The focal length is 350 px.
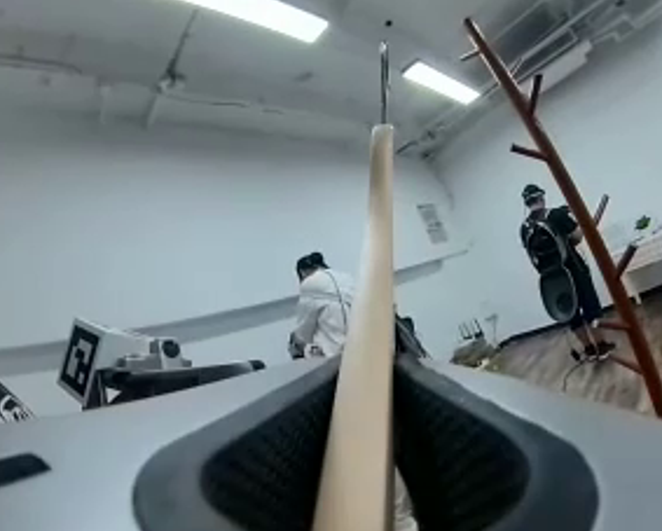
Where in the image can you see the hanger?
(366, 281)

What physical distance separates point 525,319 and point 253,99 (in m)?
4.163

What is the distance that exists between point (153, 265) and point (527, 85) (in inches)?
156.89

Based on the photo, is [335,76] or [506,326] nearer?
[335,76]

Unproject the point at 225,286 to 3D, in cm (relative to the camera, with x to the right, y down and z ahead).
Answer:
(-77.7, 16.8, 266.0)

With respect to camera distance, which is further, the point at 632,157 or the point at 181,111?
the point at 632,157

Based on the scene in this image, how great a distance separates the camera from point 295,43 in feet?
7.983

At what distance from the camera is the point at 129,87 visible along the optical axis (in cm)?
208.7

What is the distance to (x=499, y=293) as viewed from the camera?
14.926 ft

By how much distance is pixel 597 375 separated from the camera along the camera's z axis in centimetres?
224.4

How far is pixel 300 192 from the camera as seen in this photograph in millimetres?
3289

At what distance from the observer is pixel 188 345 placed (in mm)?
2424

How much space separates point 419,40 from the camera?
286.3 cm

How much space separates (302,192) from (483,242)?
8.943ft

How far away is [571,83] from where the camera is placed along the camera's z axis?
3.295 metres

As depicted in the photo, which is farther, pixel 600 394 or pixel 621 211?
pixel 621 211

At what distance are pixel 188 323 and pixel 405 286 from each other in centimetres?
226.5

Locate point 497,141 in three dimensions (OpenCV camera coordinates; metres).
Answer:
(2.226, -1.603, 4.193)
